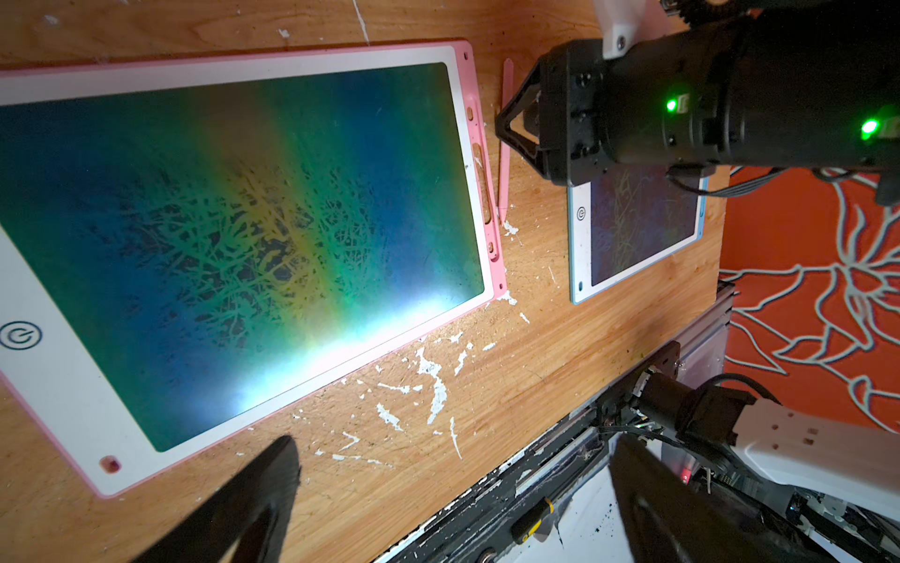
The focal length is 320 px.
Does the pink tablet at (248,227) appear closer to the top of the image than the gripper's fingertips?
yes
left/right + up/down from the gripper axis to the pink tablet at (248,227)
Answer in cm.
11.7 cm left and 2.9 cm up
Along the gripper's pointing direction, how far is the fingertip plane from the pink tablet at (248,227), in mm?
110 mm
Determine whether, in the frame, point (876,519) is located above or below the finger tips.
below
